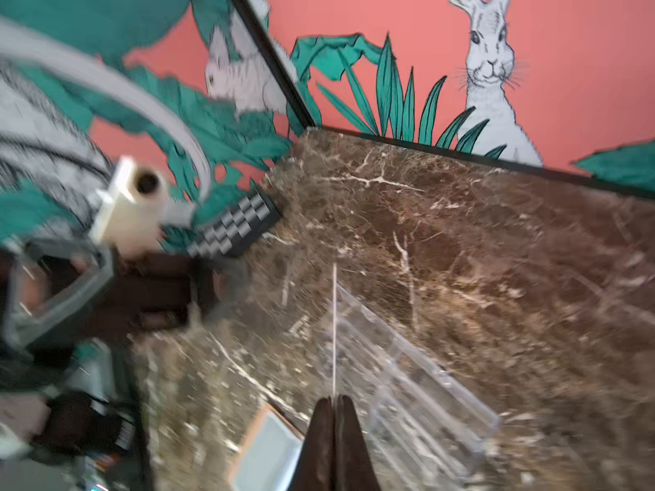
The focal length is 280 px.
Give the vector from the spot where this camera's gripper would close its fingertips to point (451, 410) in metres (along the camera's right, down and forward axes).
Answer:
(0.138, 0.119, 0.208)

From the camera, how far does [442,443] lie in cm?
28.9

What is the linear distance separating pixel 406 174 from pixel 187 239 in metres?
0.596

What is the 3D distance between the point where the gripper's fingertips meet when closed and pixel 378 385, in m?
0.290

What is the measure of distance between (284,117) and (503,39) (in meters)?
0.577

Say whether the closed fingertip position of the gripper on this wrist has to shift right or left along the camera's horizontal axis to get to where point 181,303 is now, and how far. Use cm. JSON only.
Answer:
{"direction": "left", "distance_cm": 14.1}

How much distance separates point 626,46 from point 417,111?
0.285 metres

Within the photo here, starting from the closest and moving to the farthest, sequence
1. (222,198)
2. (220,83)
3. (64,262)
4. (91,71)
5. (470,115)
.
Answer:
(64,262)
(470,115)
(91,71)
(220,83)
(222,198)

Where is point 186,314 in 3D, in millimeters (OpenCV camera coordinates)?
(-136, 62, 266)

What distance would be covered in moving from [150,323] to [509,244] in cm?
42.3

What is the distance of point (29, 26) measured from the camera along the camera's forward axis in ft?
1.558

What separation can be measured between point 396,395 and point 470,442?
3.40 inches

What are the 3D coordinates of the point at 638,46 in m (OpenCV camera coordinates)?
(0.308, -0.183, 0.273)

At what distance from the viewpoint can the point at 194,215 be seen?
0.749 m

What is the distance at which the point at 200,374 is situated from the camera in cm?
50.3

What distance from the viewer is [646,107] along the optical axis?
11.77 inches

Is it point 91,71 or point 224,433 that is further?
point 91,71

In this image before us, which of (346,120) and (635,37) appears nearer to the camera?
(635,37)

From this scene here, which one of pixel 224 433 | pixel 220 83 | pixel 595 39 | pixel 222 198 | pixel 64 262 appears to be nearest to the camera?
pixel 64 262

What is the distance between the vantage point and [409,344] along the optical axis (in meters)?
0.359

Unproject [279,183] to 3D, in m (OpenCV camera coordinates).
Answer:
(-0.125, -0.151, 0.725)

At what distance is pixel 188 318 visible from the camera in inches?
10.45

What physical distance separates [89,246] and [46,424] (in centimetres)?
42.9

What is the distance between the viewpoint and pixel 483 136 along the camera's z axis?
467mm

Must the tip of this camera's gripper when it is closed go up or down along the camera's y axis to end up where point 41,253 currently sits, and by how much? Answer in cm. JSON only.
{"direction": "up", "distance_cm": 4.8}

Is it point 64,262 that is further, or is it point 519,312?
point 519,312

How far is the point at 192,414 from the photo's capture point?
0.461m
